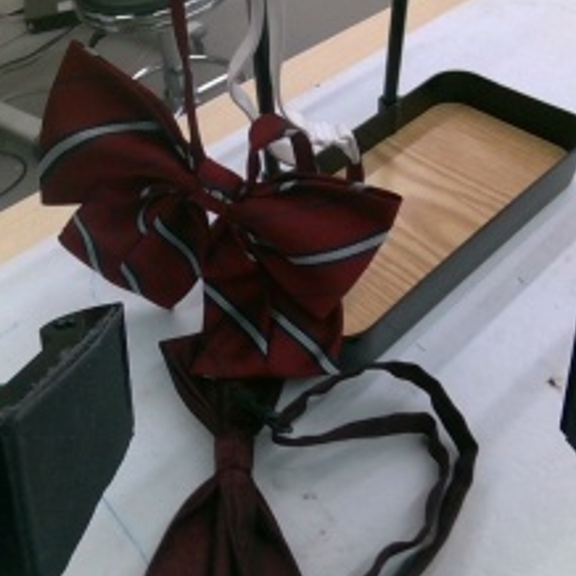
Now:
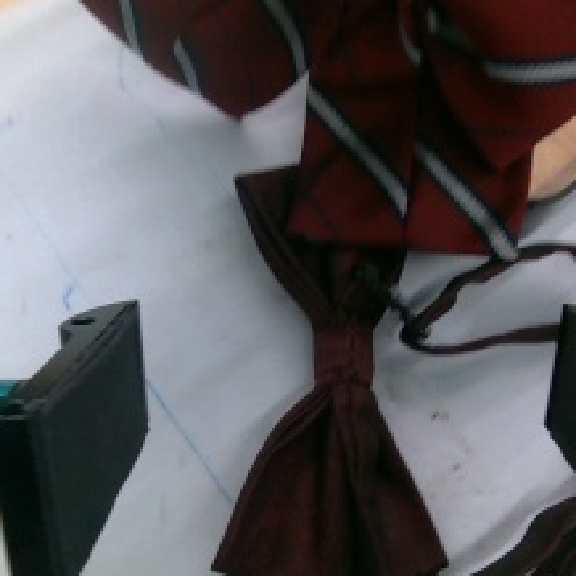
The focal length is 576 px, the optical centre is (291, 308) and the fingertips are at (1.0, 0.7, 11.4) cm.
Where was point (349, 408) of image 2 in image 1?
[231, 486]
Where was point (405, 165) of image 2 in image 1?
[265, 323]
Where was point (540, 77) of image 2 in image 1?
[322, 260]
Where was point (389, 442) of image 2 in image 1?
[265, 511]
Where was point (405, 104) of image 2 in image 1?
[263, 287]
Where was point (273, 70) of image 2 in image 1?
[182, 275]
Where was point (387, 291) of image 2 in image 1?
[259, 407]
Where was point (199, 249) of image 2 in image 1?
[141, 396]
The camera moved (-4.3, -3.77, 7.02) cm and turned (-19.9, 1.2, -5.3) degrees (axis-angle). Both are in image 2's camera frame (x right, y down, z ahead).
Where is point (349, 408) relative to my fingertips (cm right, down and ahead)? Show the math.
Same point in image 1: (231, 486)
Lens distortion: small
Without the rotation = (231, 486) rotated by (19.9, -1.2, 5.3) degrees = (215, 274)
Disparity in x = 215 − 349 = -134 px
Pixels from centre = 215 − 291 = -76 px
Depth = (focal length × move right − pixels from centre × move ahead) / disparity = (576 × (-4.3) − (-76) × 7.02) / (-134) = (-2476.8 − (-533.52)) / (-134) = -1943.28 / (-134) = 14.5 cm
Right of the camera = (x − centre x) × depth / focal length = (349 − 291) × 14.5 / 576 = 1.5 cm
Down from the camera = (y − centre y) × depth / focal length = (408 − 308) × 14.5 / 576 = 2.5 cm
Offset = (right, down, depth) − fingertips = (1.5, 2.5, 14.5) − (1.0, 0.7, 11.4) = (0.5, 1.8, 3.1) cm
Between the fingers? no
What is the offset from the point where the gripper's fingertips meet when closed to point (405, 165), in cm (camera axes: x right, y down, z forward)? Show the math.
Same point in image 1: (265, 323)
Lens distortion: small
Without the rotation = (265, 323) rotated by (19.9, -1.2, 5.3) degrees = (259, 113)
Disparity in x = 259 − 405 = -146 px
Pixels from centre = 259 − 291 = -32 px
Depth = (focal length × move right − pixels from centre × move ahead) / disparity = (576 × (-4.3) − (-32) × 7.02) / (-146) = (-2476.8 − (-224.64)) / (-146) = -2252.16 / (-146) = 15.4 cm
Right of the camera = (x − centre x) × depth / focal length = (405 − 291) × 15.4 / 576 = 3.0 cm
Down from the camera = (y − centre y) × depth / focal length = (165 − 308) × 15.4 / 576 = -3.8 cm
Offset = (right, down, depth) − fingertips = (3.0, -3.8, 15.4) − (1.0, 0.7, 11.4) = (2.0, -4.5, 4.0) cm
Between the fingers? no
